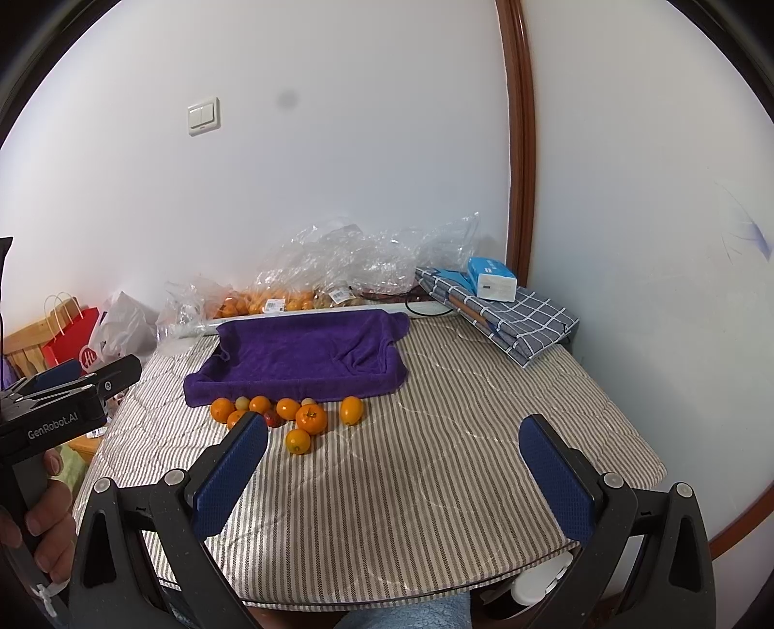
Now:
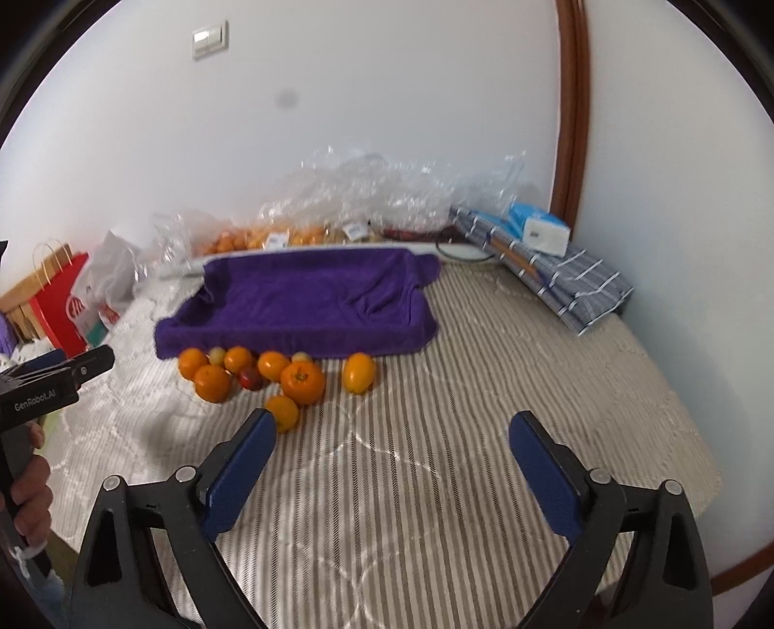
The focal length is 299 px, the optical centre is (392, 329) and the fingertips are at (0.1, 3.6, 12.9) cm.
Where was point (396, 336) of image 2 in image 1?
[376, 382]
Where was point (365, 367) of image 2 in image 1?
[356, 406]
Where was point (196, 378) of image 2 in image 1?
[228, 420]
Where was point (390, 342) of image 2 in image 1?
[372, 386]
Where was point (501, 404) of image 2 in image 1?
[456, 426]
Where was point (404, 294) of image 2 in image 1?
[380, 349]
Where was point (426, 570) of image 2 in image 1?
[407, 538]
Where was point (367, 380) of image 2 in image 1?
[357, 414]
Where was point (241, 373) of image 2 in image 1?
[264, 415]
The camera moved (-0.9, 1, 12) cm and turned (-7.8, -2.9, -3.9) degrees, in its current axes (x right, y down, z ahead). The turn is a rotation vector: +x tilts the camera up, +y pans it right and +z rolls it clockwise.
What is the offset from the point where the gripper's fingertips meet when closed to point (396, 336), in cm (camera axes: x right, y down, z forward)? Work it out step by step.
Same point in image 1: (376, 382)
Lens distortion: small
Without the rotation = (376, 382) rotated by (7.8, 2.9, 3.9) degrees = (389, 340)
Shift in x = 389 - 396 = -7 px, too small to triangulate
Estimated depth ≈ 31.8 cm
Right of the camera = (x - centre x) * depth / focal length = (396 - 392) * 31.8 / 299 = 0.4 cm
Down from the camera = (y - centre y) * depth / focal length = (336 - 329) * 31.8 / 299 = 0.7 cm
Offset = (right, down, depth) - fingertips = (0.4, 0.7, 31.8) - (0.1, 3.6, 12.9) = (0.3, -2.9, 18.9) cm
If I closed now, would that point be between the fingertips? no
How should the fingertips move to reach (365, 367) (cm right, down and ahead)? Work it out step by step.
Same point in image 1: (356, 406)
Lens distortion: small
Without the rotation = (356, 406) rotated by (7.8, 2.9, 3.9) degrees = (368, 362)
Shift in y = 362 - 367 = -5 px, too small to triangulate
Estimated depth ≈ 28.7 cm
Right of the camera = (x - centre x) * depth / focal length = (365 - 392) * 28.7 / 299 = -2.6 cm
Down from the camera = (y - centre y) * depth / focal length = (367 - 329) * 28.7 / 299 = 3.6 cm
Offset = (right, down, depth) - fingertips = (-2.6, 3.6, 28.7) - (0.1, 3.6, 12.9) = (-2.7, 0.0, 15.8) cm
If I closed now, would that point be between the fingertips? no
